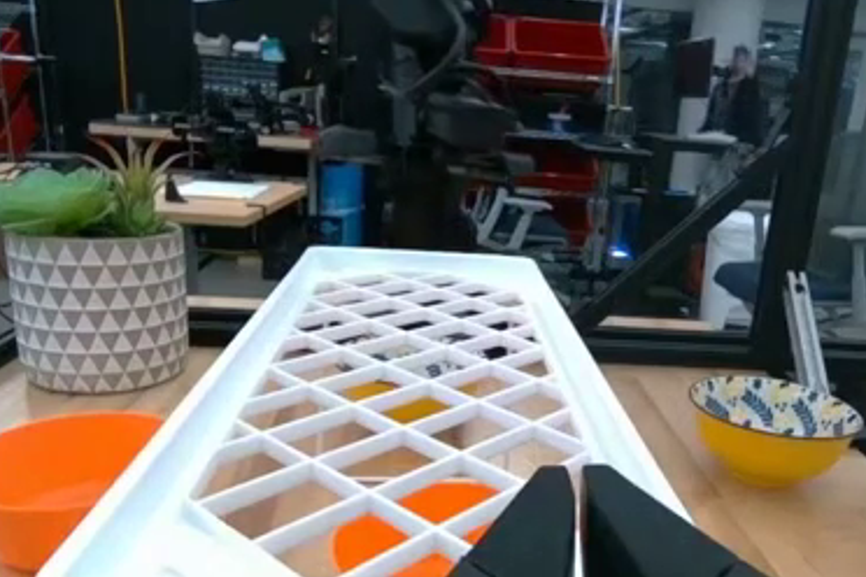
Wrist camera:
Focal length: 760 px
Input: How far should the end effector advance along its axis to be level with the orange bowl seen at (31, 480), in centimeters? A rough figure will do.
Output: Approx. 29 cm
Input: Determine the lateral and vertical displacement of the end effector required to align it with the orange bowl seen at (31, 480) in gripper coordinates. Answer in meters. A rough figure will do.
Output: Left 0.29 m; down 0.15 m
